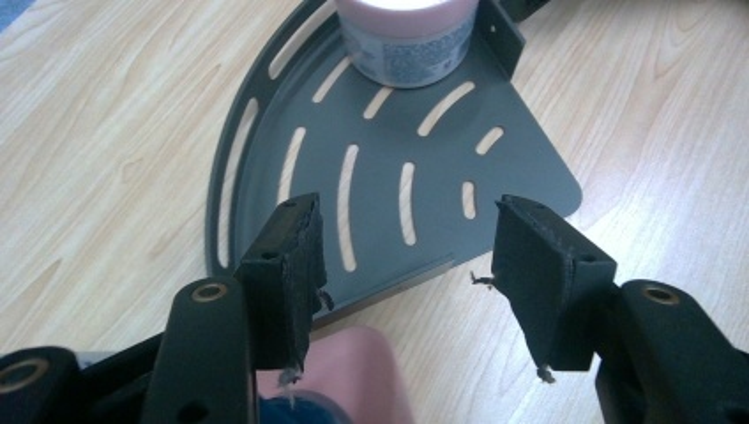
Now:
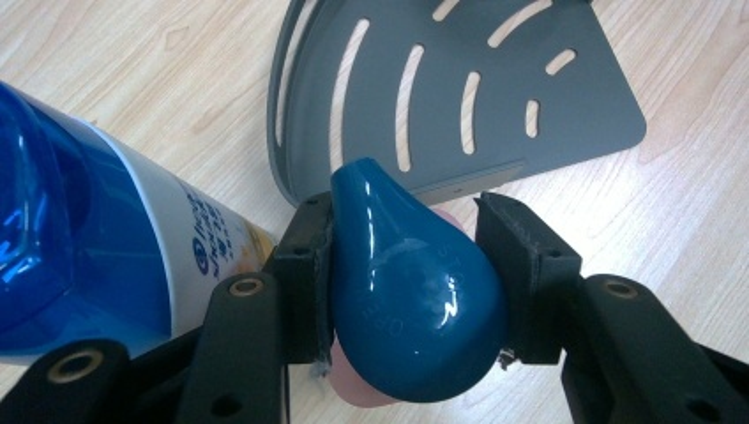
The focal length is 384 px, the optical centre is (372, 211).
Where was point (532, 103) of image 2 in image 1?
[467, 184]
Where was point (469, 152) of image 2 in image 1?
[411, 243]
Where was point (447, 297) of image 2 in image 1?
out of view
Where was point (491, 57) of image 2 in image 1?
[423, 145]
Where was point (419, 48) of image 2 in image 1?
[354, 147]
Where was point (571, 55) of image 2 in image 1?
[499, 132]
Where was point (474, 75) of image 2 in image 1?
[408, 165]
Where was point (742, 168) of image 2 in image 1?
[684, 220]
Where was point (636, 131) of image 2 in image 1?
[573, 197]
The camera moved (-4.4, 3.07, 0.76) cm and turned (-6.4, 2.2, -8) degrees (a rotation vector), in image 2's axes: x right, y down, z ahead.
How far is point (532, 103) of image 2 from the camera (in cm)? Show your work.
Match in image 1: (467, 184)
Lens distortion: small
Without the rotation = (467, 184) rotated by (6.4, -2.2, 8) degrees = (458, 154)
Shift in x = 458 − 532 = -74 px
Pixels from centre = 458 − 372 = 86 px
Depth = (focal length × move right − pixels from centre × move ahead) / shift = (384 × (-4.4) − 86 × 0.76) / (-74) = (-1689.6 − 65.36) / (-74) = -1754.96 / (-74) = 23.7 cm
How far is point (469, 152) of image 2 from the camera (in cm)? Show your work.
Match in image 1: (411, 243)
Lens distortion: small
Without the rotation = (411, 243) rotated by (6.4, -2.2, 8) degrees = (394, 204)
Shift in x = 394 − 469 = -75 px
Pixels from centre = 394 − 372 = 22 px
Depth = (focal length × move right − pixels from centre × move ahead) / shift = (384 × (-4.4) − 22 × 0.76) / (-75) = (-1689.6 − 16.72) / (-75) = -1706.32 / (-75) = 22.8 cm
